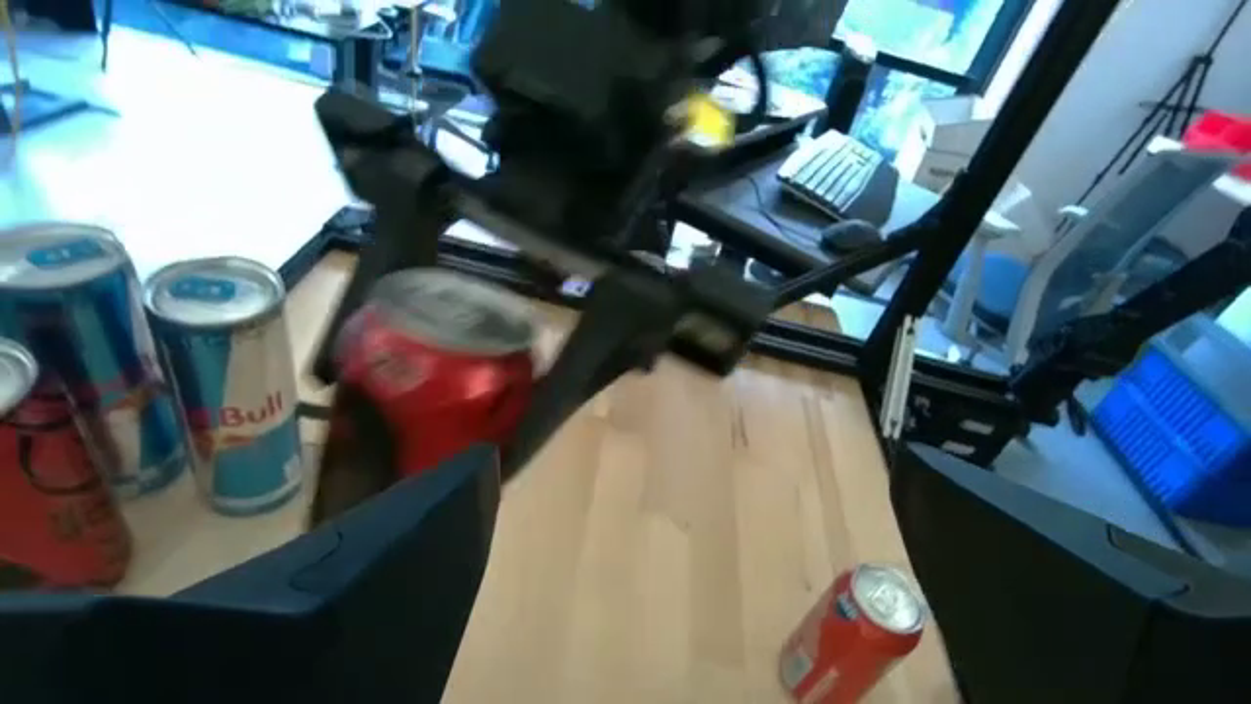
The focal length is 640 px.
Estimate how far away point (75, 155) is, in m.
2.365
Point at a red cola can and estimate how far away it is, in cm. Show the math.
Location: (436, 341)
Edges: (336, 391), (520, 415)
Size in pixels = sqrt((520 - 336)^2 + (415 - 391)^2) = 186 px
True size ≈ 5.3 cm
Depth = focal length * true size / size in pixels = 640 * 5.3 / 186 = 18.2 cm
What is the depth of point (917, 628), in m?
0.414
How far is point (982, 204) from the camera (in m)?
0.701
